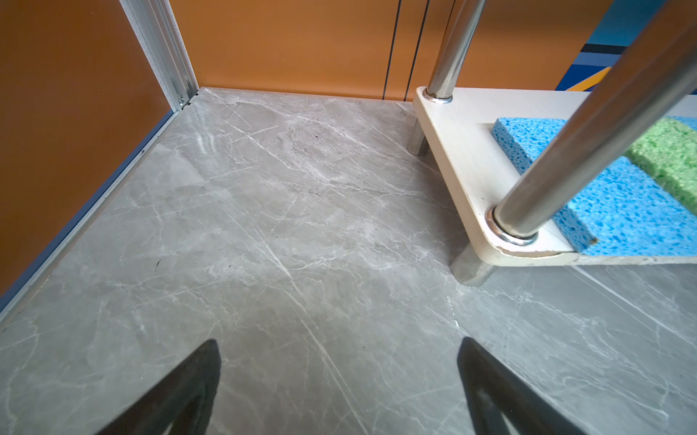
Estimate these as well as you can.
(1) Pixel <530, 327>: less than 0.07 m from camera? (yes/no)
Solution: No.
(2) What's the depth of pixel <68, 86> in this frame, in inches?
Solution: 9.7 in.
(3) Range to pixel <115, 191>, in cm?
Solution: 24.6 cm.
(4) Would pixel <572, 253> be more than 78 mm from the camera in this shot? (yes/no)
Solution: Yes.
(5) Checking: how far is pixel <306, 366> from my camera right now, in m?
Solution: 0.160 m.
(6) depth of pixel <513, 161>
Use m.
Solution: 0.192 m.
